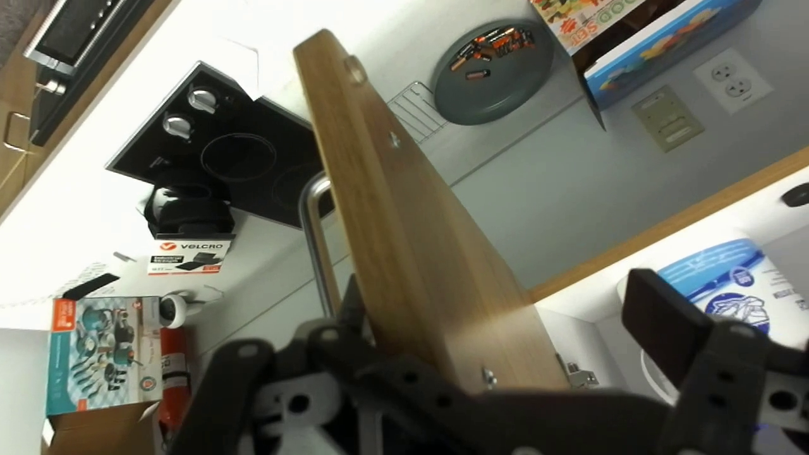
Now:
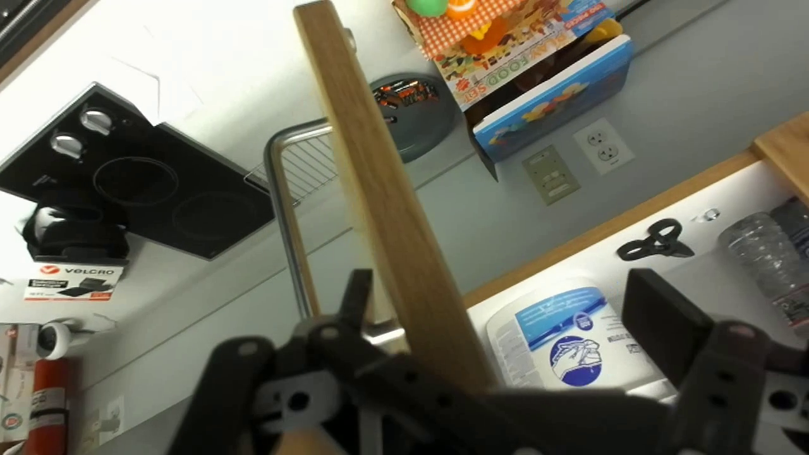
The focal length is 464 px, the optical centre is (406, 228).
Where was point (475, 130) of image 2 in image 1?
[587, 74]
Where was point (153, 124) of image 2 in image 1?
[253, 98]
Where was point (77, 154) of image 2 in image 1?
[186, 134]
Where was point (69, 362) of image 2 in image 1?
[185, 330]
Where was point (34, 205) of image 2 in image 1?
[151, 186]
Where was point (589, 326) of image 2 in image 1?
[749, 281]
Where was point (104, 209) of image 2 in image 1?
[211, 186]
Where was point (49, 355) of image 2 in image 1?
[170, 324]
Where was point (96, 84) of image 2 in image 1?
[201, 63]
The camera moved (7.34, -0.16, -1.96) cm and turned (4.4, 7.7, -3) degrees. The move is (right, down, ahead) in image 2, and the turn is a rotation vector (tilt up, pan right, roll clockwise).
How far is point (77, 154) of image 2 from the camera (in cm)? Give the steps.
Same point in image 1: (186, 134)
Lens distortion: small
With the camera's turn undone = (186, 134) rotated by (-4.4, -7.7, 3) degrees = (113, 151)
Disparity in x = 113 − 77 = 36 px
Pixels from centre = 113 − 406 = -293 px
Depth = (focal length × move right − pixels from centre × move ahead) ÷ disparity = (464 × 7.34 − (-293) × (-1.96)) ÷ 36 = (3405.76 − 574.28) ÷ 36 = 2831.48 ÷ 36 = 78.7 cm
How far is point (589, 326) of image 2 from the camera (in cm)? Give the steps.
Same point in image 1: (749, 281)
Lens distortion: small
With the camera's turn undone = (749, 281) rotated by (-4.4, -7.7, 3) degrees = (661, 327)
Disparity in x = 661 − 589 = 72 px
Pixels from centre = 661 − 406 = 255 px
Depth = (focal length × move right − pixels from centre × move ahead) ÷ disparity = (464 × 7.34 − 255 × (-1.96)) ÷ 72 = (3405.76 − (-499.8)) ÷ 72 = 3905.56 ÷ 72 = 54.2 cm
